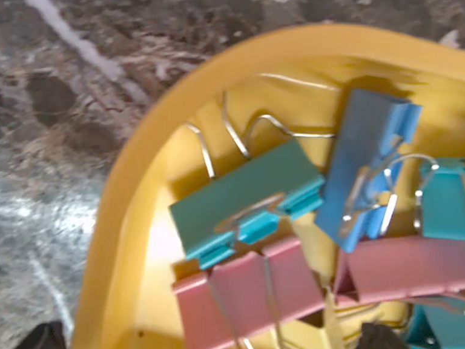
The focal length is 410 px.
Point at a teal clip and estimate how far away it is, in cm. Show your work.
Location: (235, 210)
Endpoints: (181, 241), (315, 167)
Size in pixels = sqrt((315 - 181)**2 + (241 - 167)**2) = 153 px
True size ~ 4.9 cm
Depth = focal length * true size / size in pixels = 410 * 4.9 / 153 = 13.1 cm
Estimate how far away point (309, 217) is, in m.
0.147
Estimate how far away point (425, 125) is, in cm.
14.6
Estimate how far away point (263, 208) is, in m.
0.131
